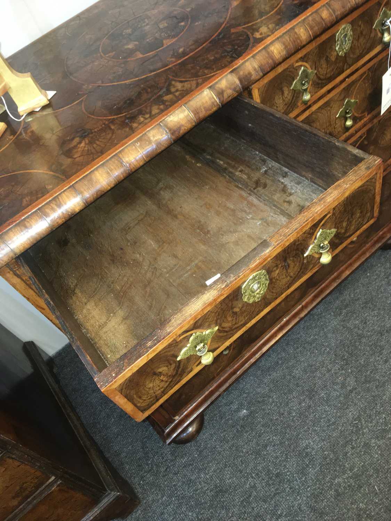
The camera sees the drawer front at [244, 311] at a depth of 0.83 m.
